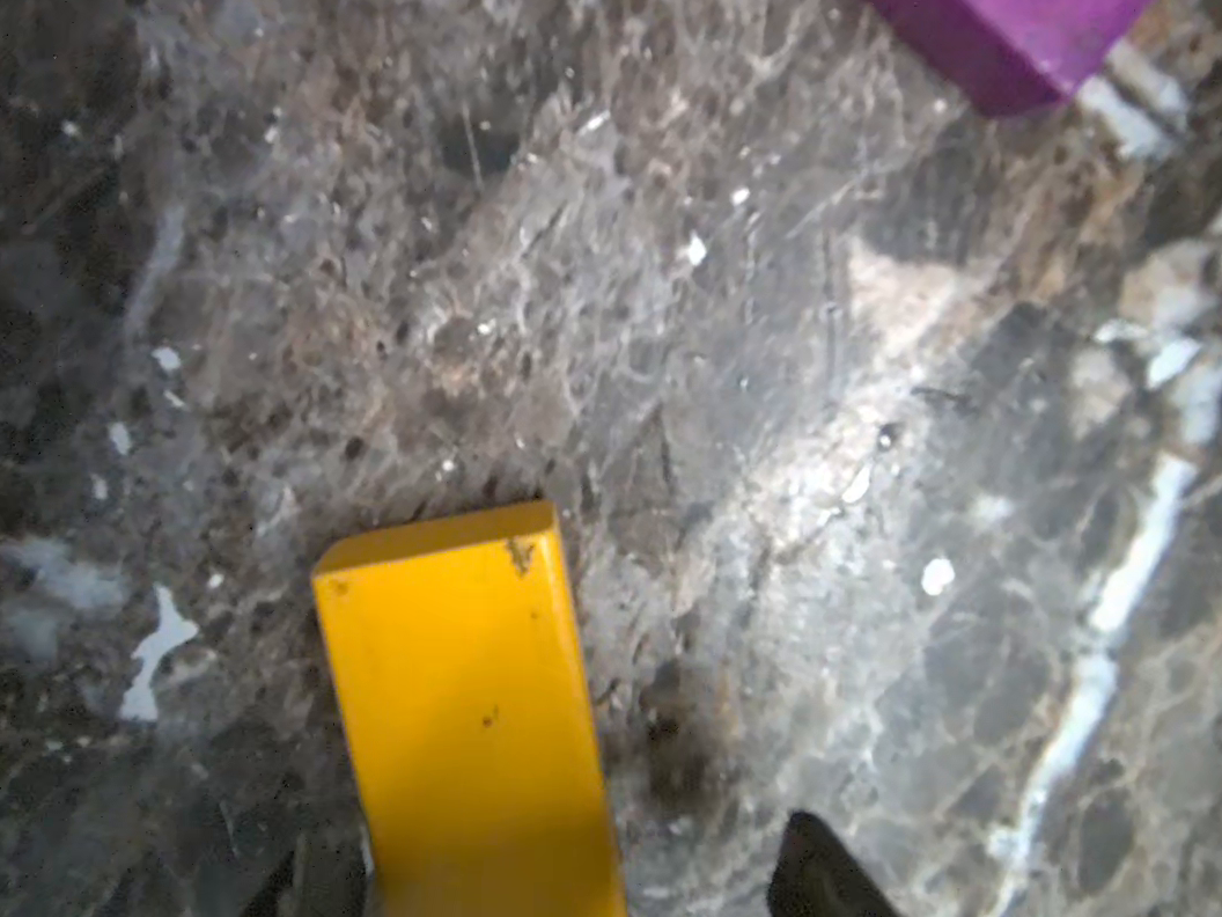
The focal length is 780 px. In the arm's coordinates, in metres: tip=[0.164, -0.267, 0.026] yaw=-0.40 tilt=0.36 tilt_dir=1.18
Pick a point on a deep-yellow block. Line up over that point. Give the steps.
Deep-yellow block: at (485, 757)
Going straight down, the gripper lands at: (552, 849)
Offset right in the image ≈ -0.007 m
Offset up in the image ≈ 0.012 m
Image right, in the arm's axes = (cos(yaw), sin(yaw)) = (cos(-0.40), sin(-0.40)) = (0.921, -0.389)
Image up, in the arm's axes = (-sin(yaw), cos(yaw)) = (0.389, 0.921)
Move = offset right × image right + offset up × image up = -0.007 × (0.921, -0.389) + 0.012 × (0.389, 0.921) = (-0.002, 0.014) m
New position = tip + move = (0.164, -0.267) + (-0.002, 0.014) = (0.162, -0.253) m
Distance to move = √((-0.002)² + 0.014²) = 0.014 m
Lined up before the move (within 0.02 m)? 0.014 < 0.02, so yes
